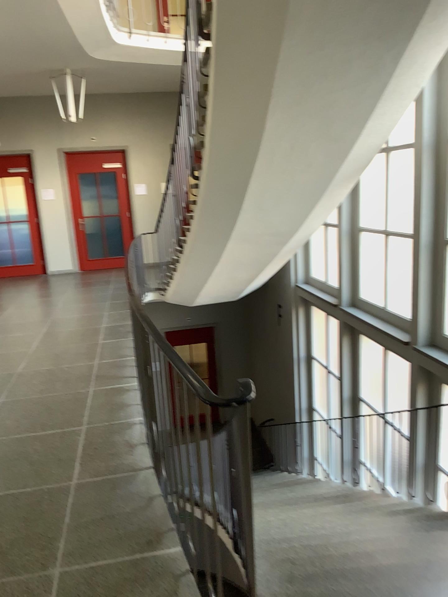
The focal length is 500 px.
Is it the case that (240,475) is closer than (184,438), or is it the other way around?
(240,475)

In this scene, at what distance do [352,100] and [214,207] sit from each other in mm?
1690

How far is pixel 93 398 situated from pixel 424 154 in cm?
338

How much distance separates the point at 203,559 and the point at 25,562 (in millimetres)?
921

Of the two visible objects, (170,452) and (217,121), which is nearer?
(170,452)

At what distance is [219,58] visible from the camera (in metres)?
3.12

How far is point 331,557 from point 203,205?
3.20m

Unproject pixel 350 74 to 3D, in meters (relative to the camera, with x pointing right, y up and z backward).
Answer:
(0.79, 1.41, -3.15)

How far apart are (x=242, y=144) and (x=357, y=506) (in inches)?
123

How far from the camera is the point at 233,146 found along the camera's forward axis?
3.87 m

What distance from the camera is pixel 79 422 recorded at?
135 inches

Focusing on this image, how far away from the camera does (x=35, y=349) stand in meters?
4.98

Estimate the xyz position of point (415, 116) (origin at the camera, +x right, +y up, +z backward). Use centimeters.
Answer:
(166, 157, -434)

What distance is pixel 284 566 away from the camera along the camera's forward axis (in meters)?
2.37

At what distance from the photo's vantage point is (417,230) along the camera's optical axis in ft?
14.2

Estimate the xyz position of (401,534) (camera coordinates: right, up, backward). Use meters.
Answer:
(1.06, -1.42, -2.98)

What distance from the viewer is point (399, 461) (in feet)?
15.2

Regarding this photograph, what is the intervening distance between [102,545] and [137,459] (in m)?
0.71

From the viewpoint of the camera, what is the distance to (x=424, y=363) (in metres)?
4.53

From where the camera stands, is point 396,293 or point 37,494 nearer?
point 37,494

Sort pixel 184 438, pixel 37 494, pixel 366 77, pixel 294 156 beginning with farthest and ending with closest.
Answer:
pixel 294 156, pixel 366 77, pixel 37 494, pixel 184 438

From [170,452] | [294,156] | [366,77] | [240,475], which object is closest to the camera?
[240,475]

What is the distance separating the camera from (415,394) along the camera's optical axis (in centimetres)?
464
